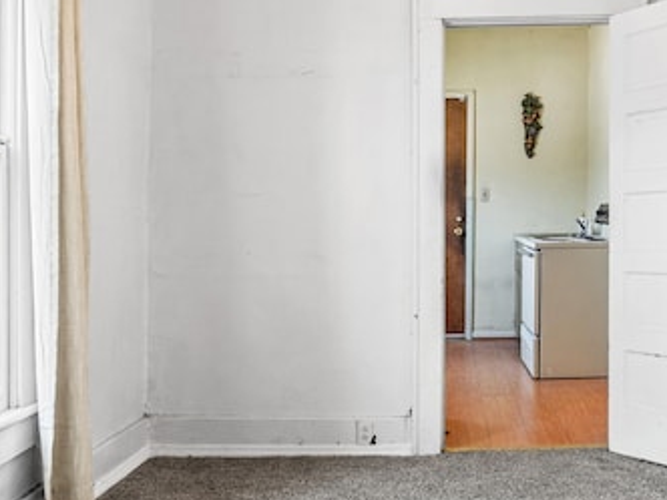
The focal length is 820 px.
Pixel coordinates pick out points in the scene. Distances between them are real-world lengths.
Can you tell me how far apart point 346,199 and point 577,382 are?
223cm

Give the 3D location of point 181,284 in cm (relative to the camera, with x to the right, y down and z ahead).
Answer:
(-67, 15, 381)

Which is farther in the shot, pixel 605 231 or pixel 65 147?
pixel 605 231

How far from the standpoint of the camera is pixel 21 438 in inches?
107

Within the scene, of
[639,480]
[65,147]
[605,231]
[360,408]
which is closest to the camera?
[65,147]

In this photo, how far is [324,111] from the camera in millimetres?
3691

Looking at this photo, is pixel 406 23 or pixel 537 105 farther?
pixel 537 105

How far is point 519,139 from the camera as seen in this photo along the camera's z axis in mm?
6643

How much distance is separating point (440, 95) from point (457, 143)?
10.5ft

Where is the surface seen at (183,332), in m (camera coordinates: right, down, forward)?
(-0.66, 0.36, 3.81)

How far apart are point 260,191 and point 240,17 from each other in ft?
2.59

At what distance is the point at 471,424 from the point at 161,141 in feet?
6.64

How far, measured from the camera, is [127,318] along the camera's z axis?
3.58 m

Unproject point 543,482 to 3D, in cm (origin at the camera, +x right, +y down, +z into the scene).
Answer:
(82, 91, 319)

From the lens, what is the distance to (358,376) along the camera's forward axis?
3735mm

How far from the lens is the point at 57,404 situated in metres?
2.70

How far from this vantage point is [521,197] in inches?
262

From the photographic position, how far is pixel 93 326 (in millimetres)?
3238

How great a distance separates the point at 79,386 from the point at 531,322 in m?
3.41

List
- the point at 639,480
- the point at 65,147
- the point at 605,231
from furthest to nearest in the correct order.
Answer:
1. the point at 605,231
2. the point at 639,480
3. the point at 65,147

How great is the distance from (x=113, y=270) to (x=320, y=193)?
0.93 metres

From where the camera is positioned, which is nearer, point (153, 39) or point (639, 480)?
point (639, 480)

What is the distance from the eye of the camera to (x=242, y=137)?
12.3 feet
